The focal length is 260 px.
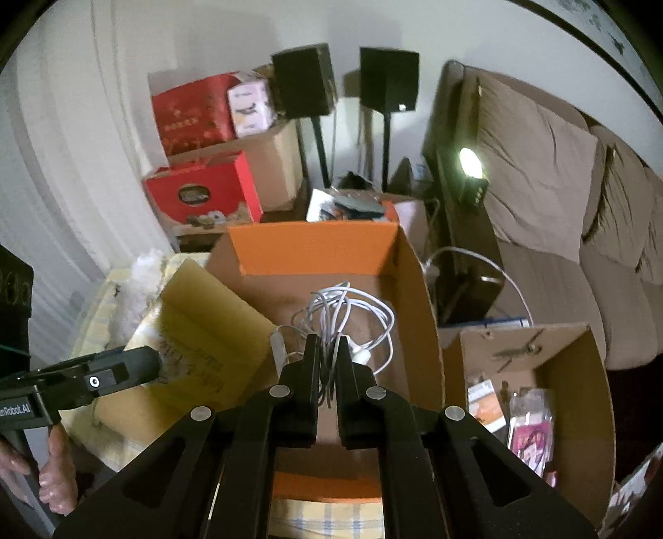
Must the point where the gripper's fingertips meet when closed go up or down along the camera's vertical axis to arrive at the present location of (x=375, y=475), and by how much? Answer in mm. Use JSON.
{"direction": "down", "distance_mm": 169}

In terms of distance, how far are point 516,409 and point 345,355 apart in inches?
13.29

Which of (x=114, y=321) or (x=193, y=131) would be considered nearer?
(x=114, y=321)

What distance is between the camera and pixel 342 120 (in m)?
0.879

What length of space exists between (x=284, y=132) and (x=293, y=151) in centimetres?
12.4

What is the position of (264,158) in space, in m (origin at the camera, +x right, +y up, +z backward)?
(-0.168, 0.326, -0.645)

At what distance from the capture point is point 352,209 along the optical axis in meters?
0.655

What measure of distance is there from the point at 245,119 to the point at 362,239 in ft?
1.814

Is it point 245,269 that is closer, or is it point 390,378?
point 390,378

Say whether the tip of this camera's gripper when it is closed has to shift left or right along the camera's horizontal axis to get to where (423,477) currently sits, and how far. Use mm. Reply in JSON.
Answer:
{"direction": "right", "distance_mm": 22}

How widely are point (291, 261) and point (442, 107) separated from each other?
853 mm

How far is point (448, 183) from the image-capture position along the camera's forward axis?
58.4 cm

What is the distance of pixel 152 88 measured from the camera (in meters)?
0.517

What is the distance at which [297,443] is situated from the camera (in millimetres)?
65

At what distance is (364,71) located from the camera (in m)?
0.603

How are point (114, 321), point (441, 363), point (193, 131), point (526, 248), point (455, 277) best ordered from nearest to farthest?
point (441, 363), point (114, 321), point (455, 277), point (193, 131), point (526, 248)

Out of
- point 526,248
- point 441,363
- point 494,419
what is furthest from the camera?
point 526,248

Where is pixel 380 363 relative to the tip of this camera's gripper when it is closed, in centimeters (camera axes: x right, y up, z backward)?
(6.3, -6.6, -15.1)

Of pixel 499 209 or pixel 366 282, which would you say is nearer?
pixel 366 282

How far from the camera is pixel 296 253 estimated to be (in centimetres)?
35.1

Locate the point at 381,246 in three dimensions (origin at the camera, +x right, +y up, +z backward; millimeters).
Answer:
(75, 38, -331)

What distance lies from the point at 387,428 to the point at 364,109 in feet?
3.391

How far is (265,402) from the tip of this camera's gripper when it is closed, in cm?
6.0

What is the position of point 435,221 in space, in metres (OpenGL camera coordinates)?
(0.307, 0.151, -0.655)

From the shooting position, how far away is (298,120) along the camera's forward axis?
0.818 metres

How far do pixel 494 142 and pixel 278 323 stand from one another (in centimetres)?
75.1

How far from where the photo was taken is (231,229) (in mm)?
327
